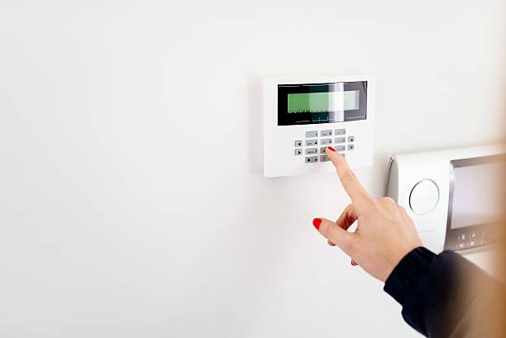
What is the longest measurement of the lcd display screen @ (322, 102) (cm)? Looks like 11.6 centimeters.
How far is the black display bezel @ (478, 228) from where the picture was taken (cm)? Depth: 113.1 centimeters.
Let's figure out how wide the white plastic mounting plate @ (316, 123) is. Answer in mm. Around 151 millimeters across.
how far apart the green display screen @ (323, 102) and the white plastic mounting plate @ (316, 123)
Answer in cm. Somewhere around 3.0 centimeters.
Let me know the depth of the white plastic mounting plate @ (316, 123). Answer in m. 0.993 meters.
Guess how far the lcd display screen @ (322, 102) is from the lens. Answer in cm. The depth is 99.2 centimeters.
